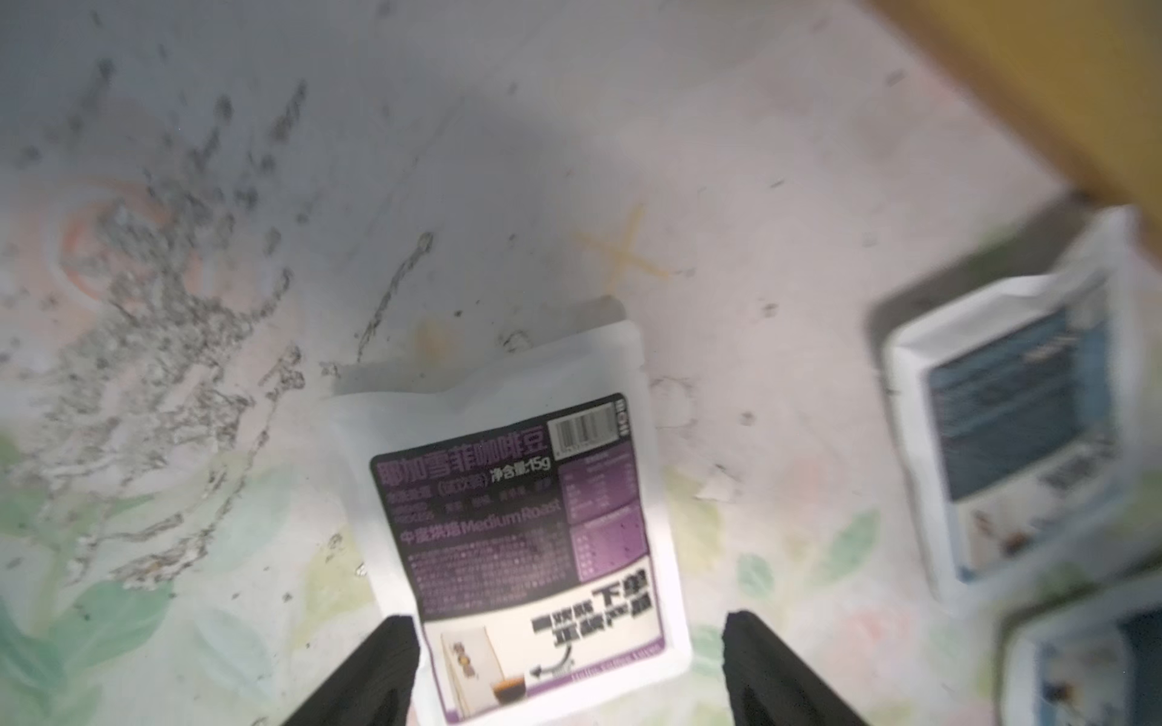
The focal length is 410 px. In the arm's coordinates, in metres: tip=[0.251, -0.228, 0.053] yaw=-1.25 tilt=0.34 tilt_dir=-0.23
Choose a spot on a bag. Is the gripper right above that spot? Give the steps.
Bag: pixel (506, 497)
Where the gripper would land: (543, 519)
Gap right in the image ≈ -0.013 m
Gap up in the image ≈ 0.009 m
Image right, in the arm's axes = (cos(yaw), sin(yaw)) = (cos(-1.25), sin(-1.25)) = (0.315, -0.949)
Image up, in the arm's axes = (-sin(yaw), cos(yaw)) = (0.949, 0.315)
Move = gap right × image right + gap up × image up = -0.013 × (0.315, -0.949) + 0.009 × (0.949, 0.315) = (0.004, 0.015) m
Target = tip + move = (0.251, -0.228) + (0.004, 0.015) = (0.255, -0.213) m
Length of the move = √(0.004² + 0.015²) = 0.016 m
Lined up (within 0.02 m)? 0.016 < 0.02, so yes
